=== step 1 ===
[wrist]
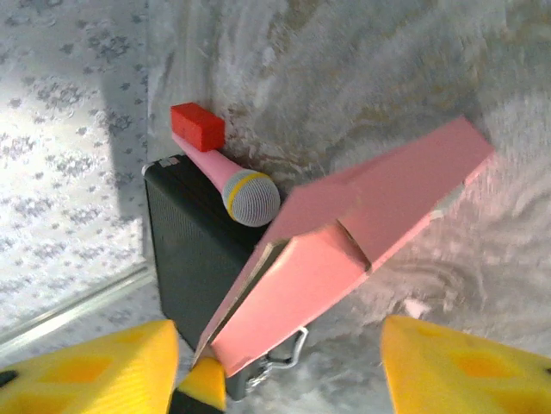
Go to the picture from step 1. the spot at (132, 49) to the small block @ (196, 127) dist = 18.4 centimetres
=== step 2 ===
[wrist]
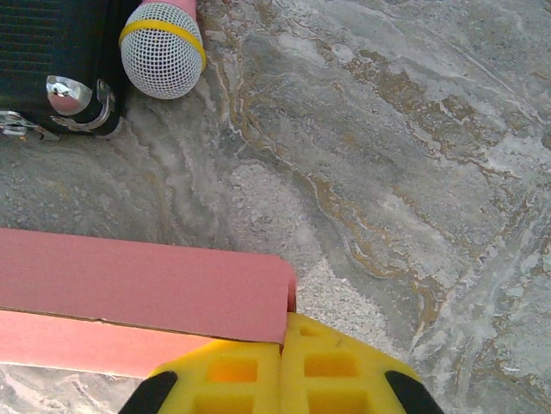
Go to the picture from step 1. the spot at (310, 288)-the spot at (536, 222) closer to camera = The spot at (310, 288)
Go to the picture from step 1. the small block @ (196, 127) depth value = 34.0 centimetres
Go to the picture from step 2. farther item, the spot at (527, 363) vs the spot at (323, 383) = The spot at (527, 363)
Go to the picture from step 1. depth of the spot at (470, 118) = 18.7 centimetres
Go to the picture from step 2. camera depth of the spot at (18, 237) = 9.3 centimetres
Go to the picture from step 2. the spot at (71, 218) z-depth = 22.8 centimetres
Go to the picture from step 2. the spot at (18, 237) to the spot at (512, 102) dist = 29.7 centimetres
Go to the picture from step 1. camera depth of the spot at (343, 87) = 23.7 centimetres
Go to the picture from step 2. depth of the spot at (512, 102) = 24.1 centimetres
